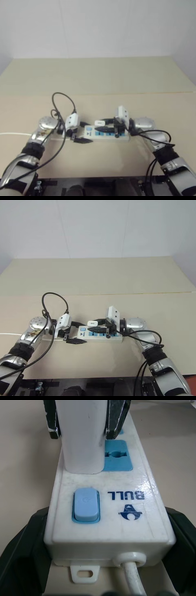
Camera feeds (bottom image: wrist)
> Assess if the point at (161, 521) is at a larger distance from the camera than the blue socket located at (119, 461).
No.
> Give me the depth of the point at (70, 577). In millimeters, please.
Approximately 87 millimeters.
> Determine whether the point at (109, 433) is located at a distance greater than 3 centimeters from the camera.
Yes.
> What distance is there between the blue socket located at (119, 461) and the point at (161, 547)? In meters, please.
About 0.06 meters, straight-line.
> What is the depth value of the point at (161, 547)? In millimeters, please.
Its depth is about 72 millimeters.
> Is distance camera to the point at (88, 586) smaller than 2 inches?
No.
